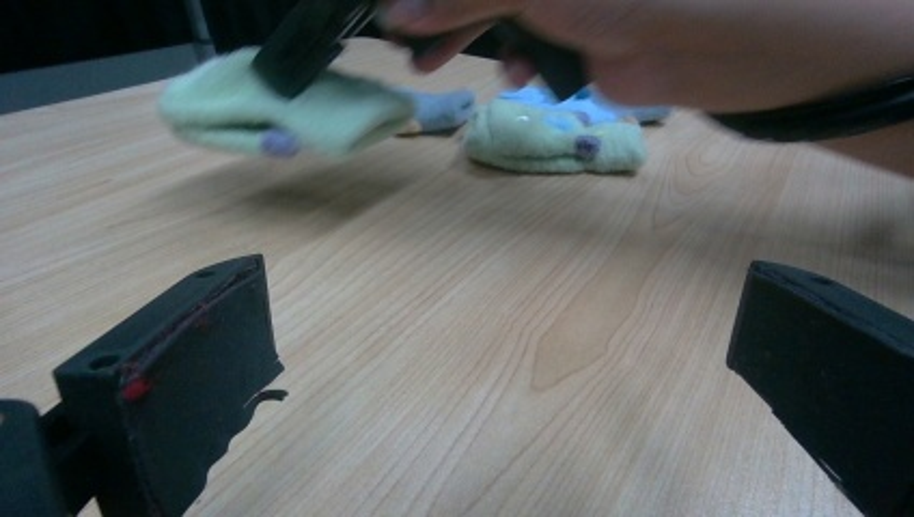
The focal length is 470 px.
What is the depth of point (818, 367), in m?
0.07
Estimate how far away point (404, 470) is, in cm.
13.6
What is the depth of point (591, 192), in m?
0.28
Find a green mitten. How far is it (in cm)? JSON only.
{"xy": [223, 113], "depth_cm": 21.8}
